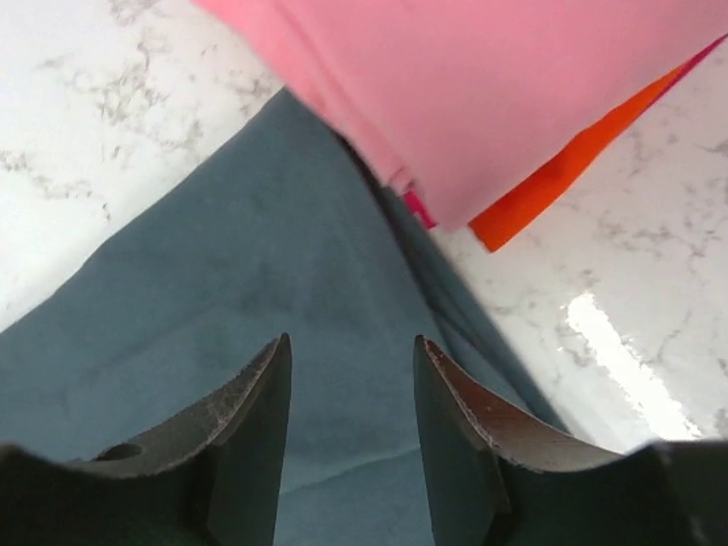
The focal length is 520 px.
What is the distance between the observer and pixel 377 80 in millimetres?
152

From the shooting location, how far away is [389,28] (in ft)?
0.502

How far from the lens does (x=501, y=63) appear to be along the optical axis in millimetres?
139

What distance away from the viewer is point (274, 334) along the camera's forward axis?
0.234 meters

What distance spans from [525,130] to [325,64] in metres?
0.066

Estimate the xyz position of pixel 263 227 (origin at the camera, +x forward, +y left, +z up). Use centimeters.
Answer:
(23.5, 4.5, 2.0)

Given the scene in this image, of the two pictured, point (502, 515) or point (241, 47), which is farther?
point (241, 47)

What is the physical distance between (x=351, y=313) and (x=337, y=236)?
3.3cm

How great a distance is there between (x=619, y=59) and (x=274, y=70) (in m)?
0.111

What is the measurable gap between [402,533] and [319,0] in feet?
0.669

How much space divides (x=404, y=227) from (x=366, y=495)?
4.54 inches

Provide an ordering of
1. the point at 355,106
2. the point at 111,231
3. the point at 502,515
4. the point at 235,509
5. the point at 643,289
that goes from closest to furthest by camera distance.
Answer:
the point at 502,515
the point at 235,509
the point at 355,106
the point at 643,289
the point at 111,231

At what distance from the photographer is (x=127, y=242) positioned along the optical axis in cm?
25.6

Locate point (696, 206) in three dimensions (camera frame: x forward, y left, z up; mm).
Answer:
(186, -118, 24)

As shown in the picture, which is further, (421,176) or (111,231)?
(111,231)

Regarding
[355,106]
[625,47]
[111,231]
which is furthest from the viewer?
[111,231]

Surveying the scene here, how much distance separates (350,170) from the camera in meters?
0.221

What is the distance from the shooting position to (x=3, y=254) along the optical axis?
283 millimetres

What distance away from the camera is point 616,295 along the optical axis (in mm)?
193

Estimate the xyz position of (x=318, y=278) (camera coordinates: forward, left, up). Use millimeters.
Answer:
(227, 20, -2)

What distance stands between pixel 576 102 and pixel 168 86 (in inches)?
7.66

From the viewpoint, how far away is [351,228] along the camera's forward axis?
22.2cm

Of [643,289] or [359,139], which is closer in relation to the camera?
[359,139]
